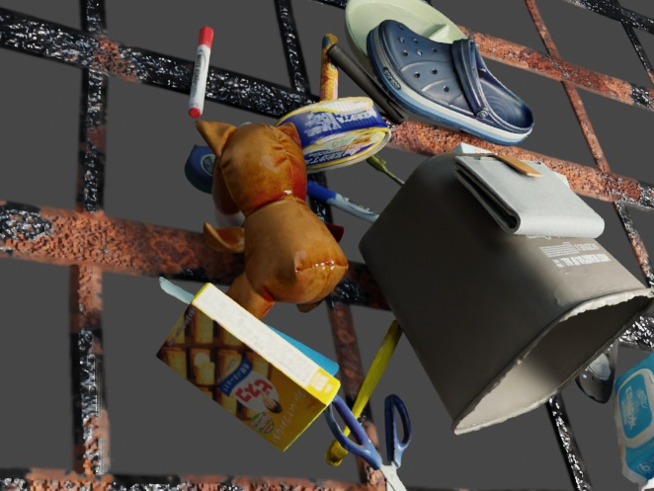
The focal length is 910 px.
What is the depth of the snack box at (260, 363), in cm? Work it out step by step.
Edge pixels: (160, 278), (338, 392)
Physical span ≈ 17.7 cm
Span in pixels = sqrt((338 - 160)^2 + (392 - 278)^2) = 211 px
Distance from the camera = focal length * physical span / span in pixels = 910 * 17.7 / 211 = 76.3 cm
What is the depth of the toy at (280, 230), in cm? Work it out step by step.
Edge pixels: (227, 123), (302, 311)
Physical span ≈ 19.3 cm
Span in pixels = sqrt((302 - 227)^2 + (311 - 123)^2) = 202 px
Distance from the camera = focal length * physical span / span in pixels = 910 * 19.3 / 202 = 86.9 cm
